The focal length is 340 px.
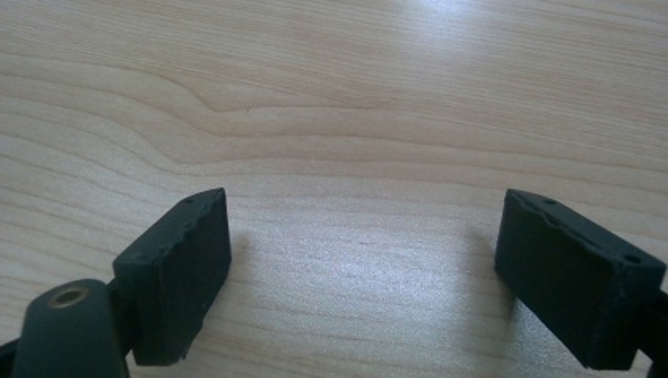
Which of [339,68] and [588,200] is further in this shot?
[339,68]

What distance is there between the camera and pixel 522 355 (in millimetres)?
92

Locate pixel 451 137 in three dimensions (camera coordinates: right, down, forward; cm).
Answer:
(4.3, -1.9, 12.5)

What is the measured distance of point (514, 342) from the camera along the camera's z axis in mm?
93

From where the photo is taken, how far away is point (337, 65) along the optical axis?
141 millimetres

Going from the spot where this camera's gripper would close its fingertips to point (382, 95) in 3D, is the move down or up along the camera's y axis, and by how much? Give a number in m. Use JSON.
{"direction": "up", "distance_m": 0.043}

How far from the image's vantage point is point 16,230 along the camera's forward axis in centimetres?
10.7

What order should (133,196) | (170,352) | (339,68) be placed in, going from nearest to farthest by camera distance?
1. (170,352)
2. (133,196)
3. (339,68)

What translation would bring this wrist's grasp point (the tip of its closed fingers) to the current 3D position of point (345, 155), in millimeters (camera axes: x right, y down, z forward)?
(-4, -18, 9)

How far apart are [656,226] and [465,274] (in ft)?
0.219

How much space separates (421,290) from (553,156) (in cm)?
7.0

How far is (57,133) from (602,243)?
167mm

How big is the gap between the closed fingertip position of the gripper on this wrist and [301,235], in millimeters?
21

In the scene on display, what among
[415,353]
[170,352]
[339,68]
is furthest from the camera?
[339,68]

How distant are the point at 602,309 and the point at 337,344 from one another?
0.061 meters

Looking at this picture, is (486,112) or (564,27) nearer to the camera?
(486,112)

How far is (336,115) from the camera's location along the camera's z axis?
0.129m

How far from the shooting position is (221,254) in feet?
0.276

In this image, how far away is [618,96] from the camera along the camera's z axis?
13.4 centimetres

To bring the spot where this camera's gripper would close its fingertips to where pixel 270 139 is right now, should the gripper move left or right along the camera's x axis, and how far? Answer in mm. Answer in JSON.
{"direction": "left", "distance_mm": 32}

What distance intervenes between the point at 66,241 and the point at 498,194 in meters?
0.139

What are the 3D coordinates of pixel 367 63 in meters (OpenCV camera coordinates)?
(0.014, -0.052, 0.142)

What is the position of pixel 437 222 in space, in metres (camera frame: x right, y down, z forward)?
(0.033, 0.011, 0.110)

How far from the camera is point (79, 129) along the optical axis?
0.126m

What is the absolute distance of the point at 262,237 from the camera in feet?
0.351

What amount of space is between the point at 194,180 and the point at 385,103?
7.5 cm
